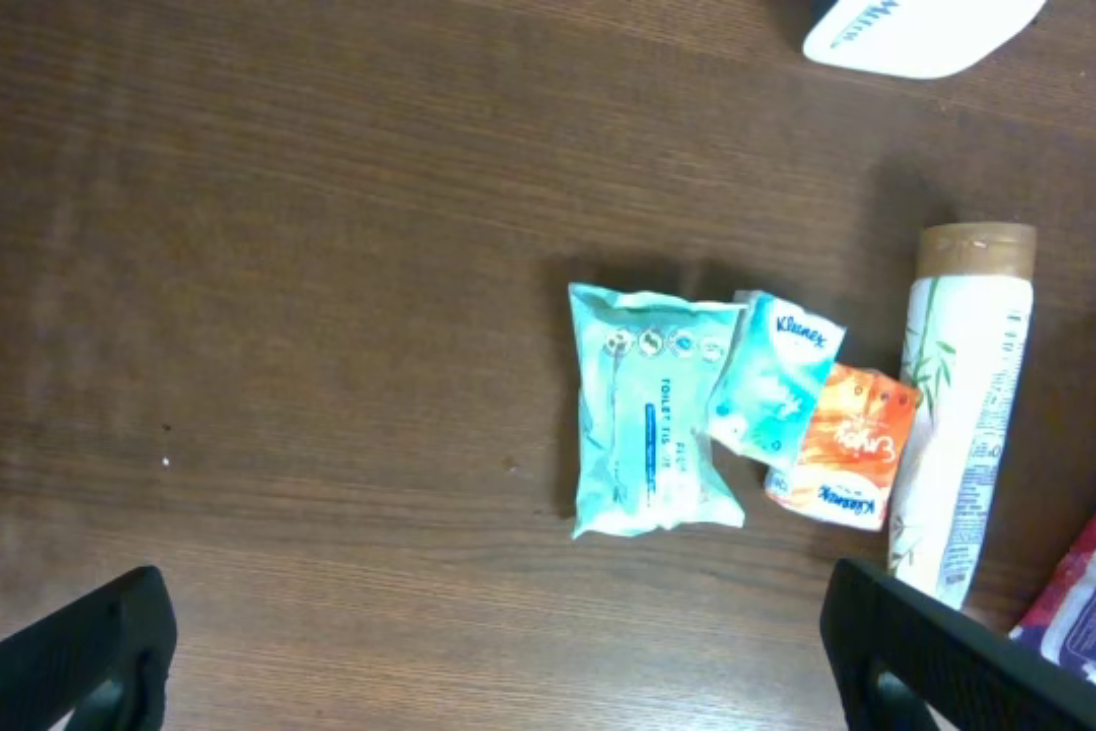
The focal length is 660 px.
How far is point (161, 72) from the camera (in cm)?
30.8
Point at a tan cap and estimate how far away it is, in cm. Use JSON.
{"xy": [963, 246], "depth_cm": 31.2}
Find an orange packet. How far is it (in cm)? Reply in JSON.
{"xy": [837, 484], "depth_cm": 32.5}
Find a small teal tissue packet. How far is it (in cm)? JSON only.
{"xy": [652, 336], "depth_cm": 30.5}
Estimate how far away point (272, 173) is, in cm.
31.5
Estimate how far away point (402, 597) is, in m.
0.328
